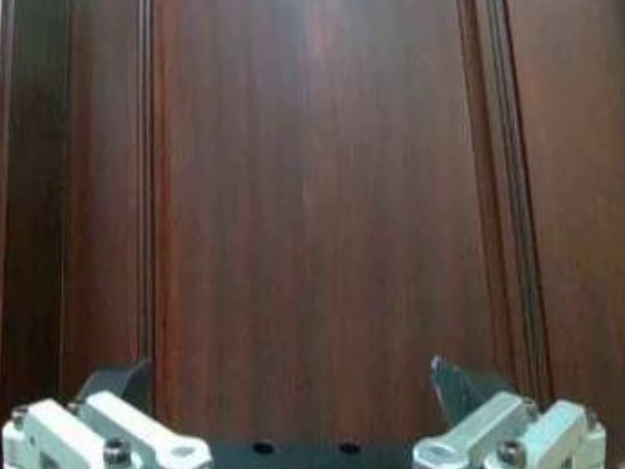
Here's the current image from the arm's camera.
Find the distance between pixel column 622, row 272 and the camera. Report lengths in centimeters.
Pixel column 622, row 272 sits about 55.9 centimeters away.
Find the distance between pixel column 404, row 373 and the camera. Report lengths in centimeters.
Pixel column 404, row 373 sits about 60.9 centimeters away.
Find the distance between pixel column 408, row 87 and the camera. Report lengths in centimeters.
Pixel column 408, row 87 sits about 64.4 centimeters away.
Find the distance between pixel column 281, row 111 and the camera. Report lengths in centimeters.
Pixel column 281, row 111 sits about 68.8 centimeters away.
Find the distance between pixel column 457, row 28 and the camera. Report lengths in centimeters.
Pixel column 457, row 28 sits about 63.5 centimeters away.
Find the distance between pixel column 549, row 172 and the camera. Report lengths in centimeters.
Pixel column 549, row 172 sits about 58.8 centimeters away.
